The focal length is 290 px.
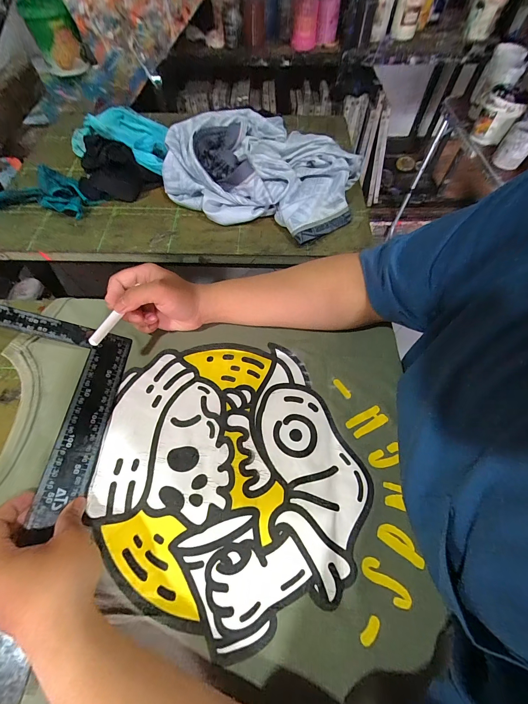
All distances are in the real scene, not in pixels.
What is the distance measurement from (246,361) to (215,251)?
188mm

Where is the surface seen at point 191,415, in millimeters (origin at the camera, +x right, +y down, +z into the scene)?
(-79, 69, 317)

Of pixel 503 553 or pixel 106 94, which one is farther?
pixel 106 94

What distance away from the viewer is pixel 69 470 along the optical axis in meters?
0.28

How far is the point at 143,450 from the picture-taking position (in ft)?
0.99

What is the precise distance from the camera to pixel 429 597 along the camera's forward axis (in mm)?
248

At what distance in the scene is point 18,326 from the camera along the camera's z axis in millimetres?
309

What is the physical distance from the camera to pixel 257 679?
224mm

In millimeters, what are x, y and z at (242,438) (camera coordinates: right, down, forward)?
(-23, 90, 306)

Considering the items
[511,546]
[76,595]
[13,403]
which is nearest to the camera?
[511,546]

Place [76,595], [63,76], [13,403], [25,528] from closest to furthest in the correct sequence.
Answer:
[76,595] → [25,528] → [13,403] → [63,76]

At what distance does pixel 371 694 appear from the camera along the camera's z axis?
0.715 ft

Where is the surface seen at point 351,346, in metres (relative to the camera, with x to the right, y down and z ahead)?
(0.108, -0.007, 0.359)

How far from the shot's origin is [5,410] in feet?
1.06

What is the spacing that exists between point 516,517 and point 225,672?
0.24 meters

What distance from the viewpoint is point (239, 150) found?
0.48 meters

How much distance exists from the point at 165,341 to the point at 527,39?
1974mm

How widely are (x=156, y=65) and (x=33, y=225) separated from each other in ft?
3.94

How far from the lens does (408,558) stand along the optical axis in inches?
10.26

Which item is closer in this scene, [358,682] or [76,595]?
[76,595]

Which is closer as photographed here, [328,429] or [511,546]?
[511,546]

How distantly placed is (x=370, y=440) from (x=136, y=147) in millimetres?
550

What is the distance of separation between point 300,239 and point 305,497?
1.107 feet
